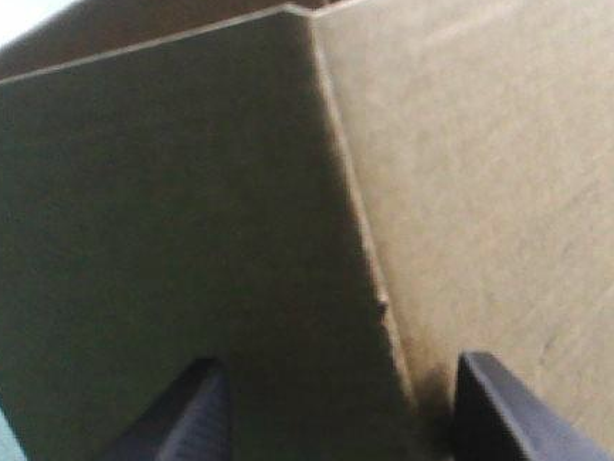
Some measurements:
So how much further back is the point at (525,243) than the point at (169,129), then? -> Roughly 3.5 centimeters.
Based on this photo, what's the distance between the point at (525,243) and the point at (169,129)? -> Roughly 7.6 centimeters.
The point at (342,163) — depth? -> Roughly 9.5 centimeters.
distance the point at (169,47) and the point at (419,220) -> Roughly 4.5 centimeters.
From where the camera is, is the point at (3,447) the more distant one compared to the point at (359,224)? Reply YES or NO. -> YES.
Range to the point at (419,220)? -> Roughly 10.9 centimeters.
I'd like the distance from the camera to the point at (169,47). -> Roughly 9.9 centimeters.
